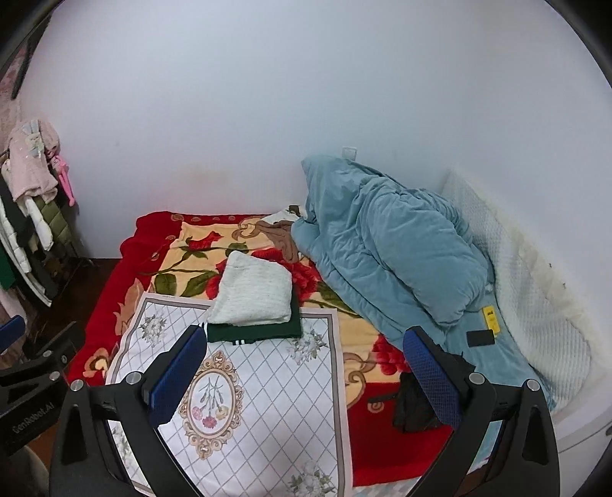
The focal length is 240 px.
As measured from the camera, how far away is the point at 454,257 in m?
0.708

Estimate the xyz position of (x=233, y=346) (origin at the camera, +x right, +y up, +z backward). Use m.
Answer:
(-0.261, -0.318, -0.767)

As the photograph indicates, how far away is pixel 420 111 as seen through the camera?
104.2 cm

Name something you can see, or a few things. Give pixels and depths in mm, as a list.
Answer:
- black garment (411, 405): 613 mm
- heaped blue duvet (382, 249): 846 mm
- green garment (260, 330): 785 mm

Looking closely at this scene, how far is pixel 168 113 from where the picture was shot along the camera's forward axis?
3.056 ft

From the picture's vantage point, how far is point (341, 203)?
1.027 m

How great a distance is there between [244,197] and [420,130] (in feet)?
3.728

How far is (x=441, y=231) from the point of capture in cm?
74.6

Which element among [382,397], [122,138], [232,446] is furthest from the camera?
[122,138]

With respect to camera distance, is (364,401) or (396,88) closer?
(364,401)

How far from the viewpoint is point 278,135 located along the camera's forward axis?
1118 millimetres

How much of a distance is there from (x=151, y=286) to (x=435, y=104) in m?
1.802

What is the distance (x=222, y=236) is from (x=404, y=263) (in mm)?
930

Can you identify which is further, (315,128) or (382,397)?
(315,128)

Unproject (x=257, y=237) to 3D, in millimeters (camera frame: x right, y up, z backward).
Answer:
(-262, 108, -1243)

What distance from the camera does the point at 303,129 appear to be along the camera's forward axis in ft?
3.624

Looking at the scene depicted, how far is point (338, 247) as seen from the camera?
0.989m

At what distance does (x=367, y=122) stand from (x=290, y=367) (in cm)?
123.1
